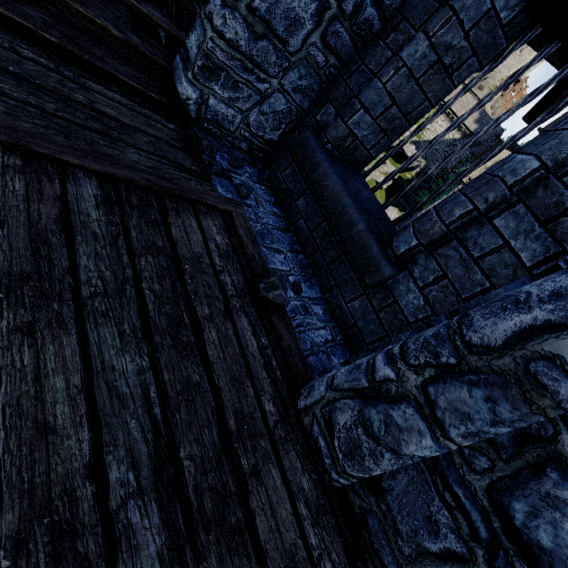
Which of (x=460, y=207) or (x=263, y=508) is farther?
(x=460, y=207)

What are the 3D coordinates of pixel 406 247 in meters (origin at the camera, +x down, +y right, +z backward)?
(-0.32, 1.07, -2.49)

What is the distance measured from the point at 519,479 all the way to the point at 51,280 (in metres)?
2.24

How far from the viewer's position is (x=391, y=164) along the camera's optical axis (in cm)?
3547

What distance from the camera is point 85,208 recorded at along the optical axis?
156 cm

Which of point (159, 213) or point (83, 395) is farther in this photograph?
point (159, 213)

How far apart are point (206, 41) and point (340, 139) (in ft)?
4.99

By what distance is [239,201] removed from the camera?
2.68 metres

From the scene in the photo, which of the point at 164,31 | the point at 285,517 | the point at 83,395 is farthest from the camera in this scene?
the point at 164,31

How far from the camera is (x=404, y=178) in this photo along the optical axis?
4338 cm

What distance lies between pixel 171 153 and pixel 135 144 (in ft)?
1.11

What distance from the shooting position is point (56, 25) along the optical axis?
2.21 m

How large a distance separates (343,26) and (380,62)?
48cm

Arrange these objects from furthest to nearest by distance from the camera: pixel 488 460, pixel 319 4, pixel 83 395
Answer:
pixel 319 4 → pixel 488 460 → pixel 83 395

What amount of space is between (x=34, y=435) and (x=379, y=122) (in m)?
3.47

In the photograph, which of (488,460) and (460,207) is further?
(460,207)

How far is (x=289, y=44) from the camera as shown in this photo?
264 centimetres

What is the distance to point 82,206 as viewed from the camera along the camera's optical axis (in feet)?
5.09

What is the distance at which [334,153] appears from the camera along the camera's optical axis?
3.16 m

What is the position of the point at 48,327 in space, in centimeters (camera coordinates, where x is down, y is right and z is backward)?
(18, -96, -116)

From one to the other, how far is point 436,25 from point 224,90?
1.94 meters

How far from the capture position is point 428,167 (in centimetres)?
4391

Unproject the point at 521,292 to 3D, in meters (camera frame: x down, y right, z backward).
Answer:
(0.03, 0.96, -1.15)
